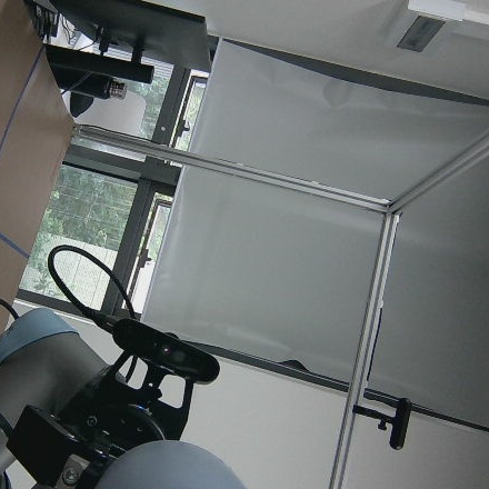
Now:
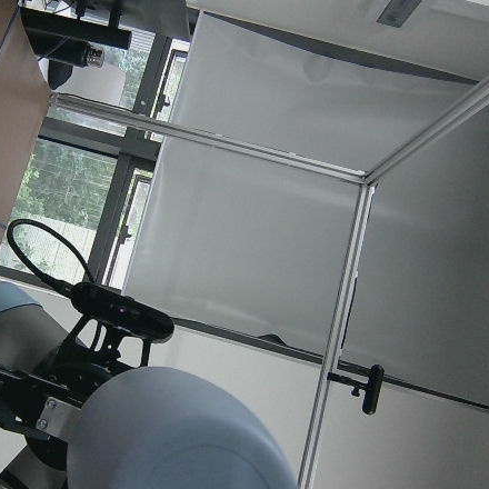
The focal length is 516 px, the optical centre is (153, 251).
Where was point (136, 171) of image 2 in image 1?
[156, 196]
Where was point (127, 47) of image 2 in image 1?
[149, 81]
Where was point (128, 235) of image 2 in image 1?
[148, 258]
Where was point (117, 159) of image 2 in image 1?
[137, 184]
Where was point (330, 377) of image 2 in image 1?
[356, 410]
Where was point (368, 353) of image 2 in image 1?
[394, 381]
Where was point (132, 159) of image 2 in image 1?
[152, 184]
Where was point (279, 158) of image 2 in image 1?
[301, 187]
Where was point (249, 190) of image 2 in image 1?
[270, 215]
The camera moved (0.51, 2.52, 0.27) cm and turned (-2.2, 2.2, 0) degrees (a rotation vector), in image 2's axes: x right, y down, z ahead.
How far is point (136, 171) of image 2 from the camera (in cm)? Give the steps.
Same point in image 1: (156, 196)
Lens distortion: small
Corrected for the turn = (156, 196) rotated by (2.2, -2.2, 0) degrees = (136, 176)
Disparity in y = 176 - 171 = 5 px, too small to triangulate
Depth ~ 304.2 cm
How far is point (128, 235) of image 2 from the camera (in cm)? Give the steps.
Same point in image 1: (148, 258)
Lens distortion: small
Corrected for the turn = (148, 258) rotated by (2.2, -2.2, 0) degrees = (128, 238)
Disparity in y = 238 - 235 = 3 px, too small to triangulate
Depth ~ 301.9 cm
